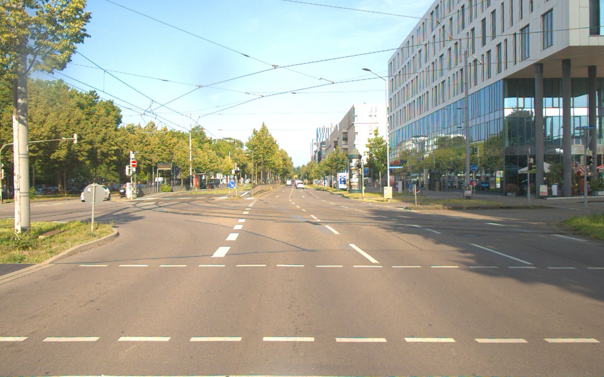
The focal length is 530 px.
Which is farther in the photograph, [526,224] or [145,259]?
[526,224]

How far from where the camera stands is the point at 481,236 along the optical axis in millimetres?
14292

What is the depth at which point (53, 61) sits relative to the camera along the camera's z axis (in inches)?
423

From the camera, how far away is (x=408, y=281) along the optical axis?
314 inches

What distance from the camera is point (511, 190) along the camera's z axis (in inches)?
1918

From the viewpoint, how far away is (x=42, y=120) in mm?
55500

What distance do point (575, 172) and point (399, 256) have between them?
39.2 metres

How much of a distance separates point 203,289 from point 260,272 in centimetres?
141

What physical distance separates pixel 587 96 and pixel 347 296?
45807 millimetres

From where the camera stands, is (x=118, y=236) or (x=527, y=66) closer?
(x=118, y=236)

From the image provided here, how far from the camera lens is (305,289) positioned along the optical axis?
7434 mm

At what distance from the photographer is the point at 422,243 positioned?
1275 cm

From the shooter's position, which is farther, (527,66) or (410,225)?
(527,66)

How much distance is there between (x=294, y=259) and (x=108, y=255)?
379cm

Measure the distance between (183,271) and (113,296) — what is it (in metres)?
2.01

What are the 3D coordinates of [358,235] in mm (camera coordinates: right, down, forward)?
(1544, 1225, 14513)

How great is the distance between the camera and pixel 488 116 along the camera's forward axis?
54.1 m

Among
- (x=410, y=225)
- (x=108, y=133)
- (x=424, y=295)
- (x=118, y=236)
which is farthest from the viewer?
(x=108, y=133)

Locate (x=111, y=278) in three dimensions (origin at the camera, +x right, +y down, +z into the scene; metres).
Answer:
(-2.95, 1.33, 8.22)

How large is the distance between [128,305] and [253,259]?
3853mm

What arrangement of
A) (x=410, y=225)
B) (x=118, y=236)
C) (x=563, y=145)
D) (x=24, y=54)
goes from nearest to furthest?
(x=24, y=54) < (x=118, y=236) < (x=410, y=225) < (x=563, y=145)

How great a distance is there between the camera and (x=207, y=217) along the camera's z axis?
22.1m

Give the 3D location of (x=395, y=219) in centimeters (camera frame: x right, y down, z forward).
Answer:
(366, 115, 2066)
